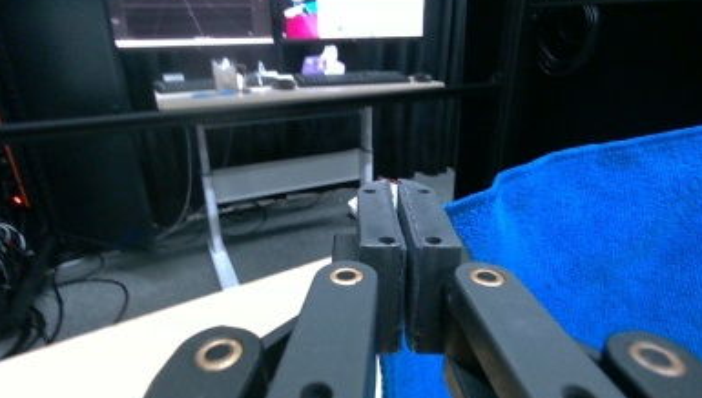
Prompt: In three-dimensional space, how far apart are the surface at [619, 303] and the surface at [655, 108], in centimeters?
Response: Just about 120.8 cm.

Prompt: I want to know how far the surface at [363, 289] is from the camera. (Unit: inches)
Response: Looks like 2.7 in.

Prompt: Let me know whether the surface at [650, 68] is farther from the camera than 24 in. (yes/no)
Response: Yes

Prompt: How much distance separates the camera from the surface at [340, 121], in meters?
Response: The surface at [340, 121] sits about 2.253 m away.

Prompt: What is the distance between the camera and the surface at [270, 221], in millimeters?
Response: 2046 mm.

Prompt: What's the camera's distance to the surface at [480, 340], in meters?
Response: That's 0.061 m.

